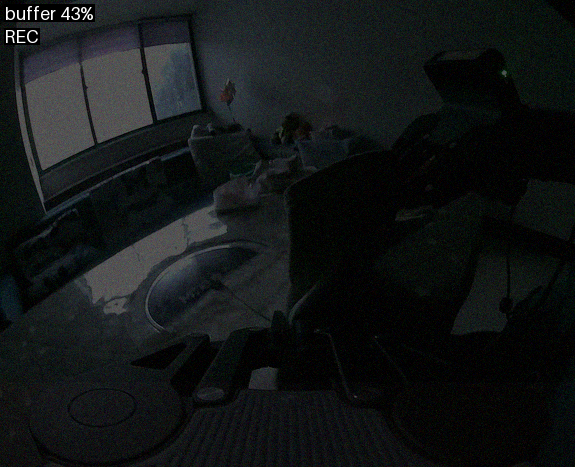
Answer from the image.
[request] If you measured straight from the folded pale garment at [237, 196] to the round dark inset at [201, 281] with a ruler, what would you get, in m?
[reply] 0.31 metres
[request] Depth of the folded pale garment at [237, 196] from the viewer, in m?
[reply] 0.68 metres
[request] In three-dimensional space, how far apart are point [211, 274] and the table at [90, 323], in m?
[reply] 0.25 metres
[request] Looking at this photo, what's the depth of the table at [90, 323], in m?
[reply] 0.37 metres
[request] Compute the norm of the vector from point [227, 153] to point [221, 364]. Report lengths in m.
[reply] 2.24 metres
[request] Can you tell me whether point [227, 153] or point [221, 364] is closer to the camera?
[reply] Point [221, 364]
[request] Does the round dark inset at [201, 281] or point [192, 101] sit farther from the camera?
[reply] Point [192, 101]
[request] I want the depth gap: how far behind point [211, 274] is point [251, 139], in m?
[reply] 1.95 metres
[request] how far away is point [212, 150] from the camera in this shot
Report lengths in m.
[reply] 2.02 metres
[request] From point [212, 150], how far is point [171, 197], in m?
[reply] 0.51 metres
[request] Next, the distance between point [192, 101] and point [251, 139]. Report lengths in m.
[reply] 1.08 metres
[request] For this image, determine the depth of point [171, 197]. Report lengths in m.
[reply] 1.88 metres
